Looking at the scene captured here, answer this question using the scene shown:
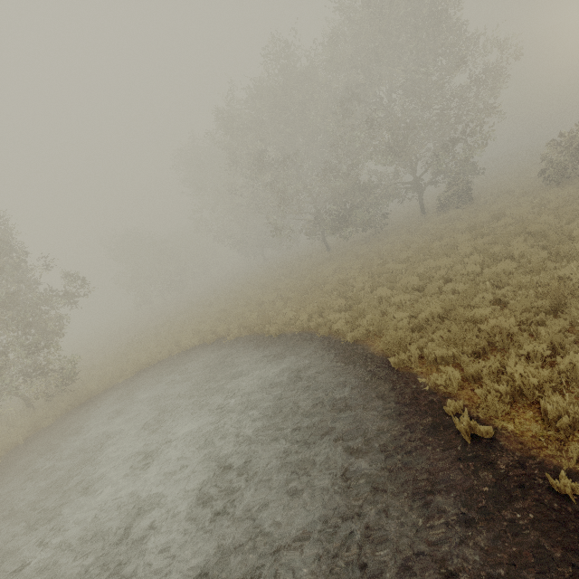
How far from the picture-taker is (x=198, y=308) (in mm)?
26531

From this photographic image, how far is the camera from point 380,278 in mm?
13828

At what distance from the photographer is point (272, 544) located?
4441 millimetres

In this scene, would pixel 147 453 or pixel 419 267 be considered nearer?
pixel 147 453

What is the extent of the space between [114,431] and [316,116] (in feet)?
74.4

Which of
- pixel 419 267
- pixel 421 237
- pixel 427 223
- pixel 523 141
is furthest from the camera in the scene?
pixel 523 141

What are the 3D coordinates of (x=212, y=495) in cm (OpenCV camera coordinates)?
(-157, 417, 586)

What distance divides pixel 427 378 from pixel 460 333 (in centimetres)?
130

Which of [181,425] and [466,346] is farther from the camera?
[181,425]

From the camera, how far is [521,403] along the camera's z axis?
16.1ft

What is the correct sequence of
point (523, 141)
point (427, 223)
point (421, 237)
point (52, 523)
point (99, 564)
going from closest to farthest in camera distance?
point (99, 564) < point (52, 523) < point (421, 237) < point (427, 223) < point (523, 141)

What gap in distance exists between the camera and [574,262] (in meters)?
7.39

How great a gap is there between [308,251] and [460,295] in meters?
27.9

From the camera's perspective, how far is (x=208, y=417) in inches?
345

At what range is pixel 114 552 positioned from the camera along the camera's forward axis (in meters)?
5.52

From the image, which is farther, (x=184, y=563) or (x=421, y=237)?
(x=421, y=237)

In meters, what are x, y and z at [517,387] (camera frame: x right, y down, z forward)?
(3.68, 1.58, 4.67)

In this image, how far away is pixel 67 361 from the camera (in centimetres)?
1495

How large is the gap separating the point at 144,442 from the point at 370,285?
33.1 feet
